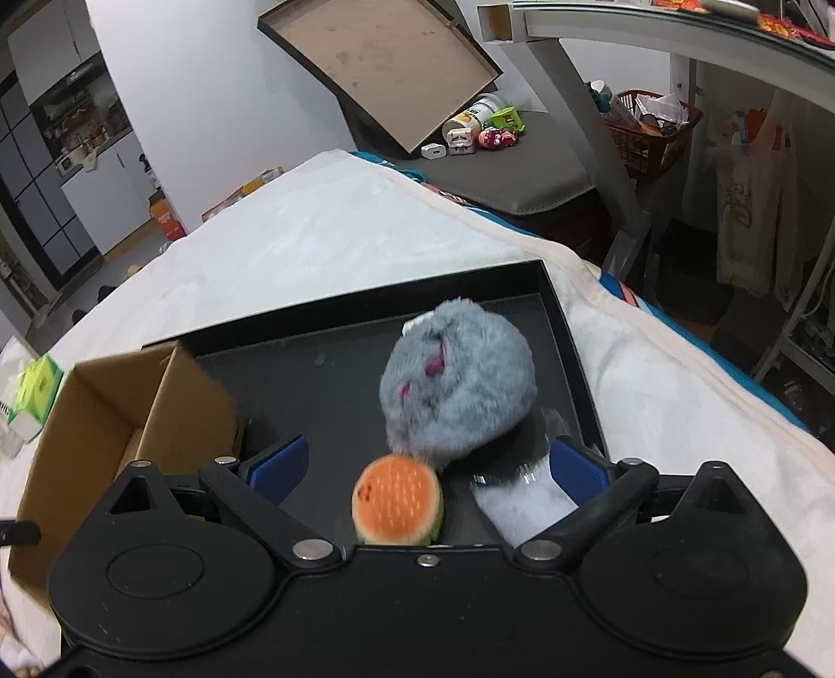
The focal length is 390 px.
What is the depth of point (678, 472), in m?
0.19
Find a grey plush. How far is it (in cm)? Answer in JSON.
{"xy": [460, 389], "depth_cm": 19.1}
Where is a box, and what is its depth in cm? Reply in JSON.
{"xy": [126, 412], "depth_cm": 26.7}
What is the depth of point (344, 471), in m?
0.25
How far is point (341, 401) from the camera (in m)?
0.28
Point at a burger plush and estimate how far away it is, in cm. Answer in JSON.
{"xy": [397, 498], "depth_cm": 19.8}
